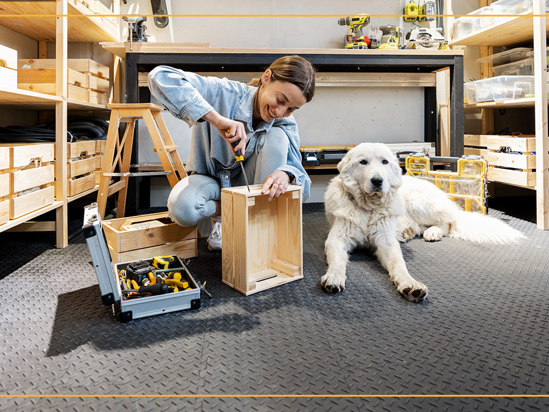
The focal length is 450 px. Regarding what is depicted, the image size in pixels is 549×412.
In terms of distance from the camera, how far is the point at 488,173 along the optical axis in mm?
3021

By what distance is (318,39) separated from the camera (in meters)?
3.39

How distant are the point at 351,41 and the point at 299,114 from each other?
25.5 inches

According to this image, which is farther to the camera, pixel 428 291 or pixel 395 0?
pixel 395 0

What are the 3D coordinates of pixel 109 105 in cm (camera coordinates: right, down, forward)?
(-79, -48, 215)

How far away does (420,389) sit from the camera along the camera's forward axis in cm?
92

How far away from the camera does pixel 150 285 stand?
1.39m

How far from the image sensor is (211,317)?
51.6 inches

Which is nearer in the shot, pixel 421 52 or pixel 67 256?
pixel 67 256

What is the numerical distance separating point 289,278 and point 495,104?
2.03 m

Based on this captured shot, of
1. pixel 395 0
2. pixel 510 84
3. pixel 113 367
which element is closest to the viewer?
pixel 113 367

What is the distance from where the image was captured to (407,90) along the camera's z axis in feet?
11.6

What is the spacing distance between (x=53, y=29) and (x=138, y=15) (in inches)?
29.4

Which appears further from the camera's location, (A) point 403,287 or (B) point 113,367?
(A) point 403,287

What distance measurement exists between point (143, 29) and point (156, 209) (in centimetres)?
122

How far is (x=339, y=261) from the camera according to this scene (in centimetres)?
167

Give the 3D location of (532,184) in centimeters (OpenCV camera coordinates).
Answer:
(147, -12, 255)

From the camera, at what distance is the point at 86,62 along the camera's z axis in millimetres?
2596

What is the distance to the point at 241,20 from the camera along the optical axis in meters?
3.32

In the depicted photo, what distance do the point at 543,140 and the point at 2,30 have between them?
306cm

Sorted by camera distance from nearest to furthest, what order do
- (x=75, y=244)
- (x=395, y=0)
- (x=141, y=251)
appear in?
(x=141, y=251) → (x=75, y=244) → (x=395, y=0)

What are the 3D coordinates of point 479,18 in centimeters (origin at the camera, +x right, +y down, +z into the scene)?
(134, -123, 294)

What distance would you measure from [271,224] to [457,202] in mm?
1616
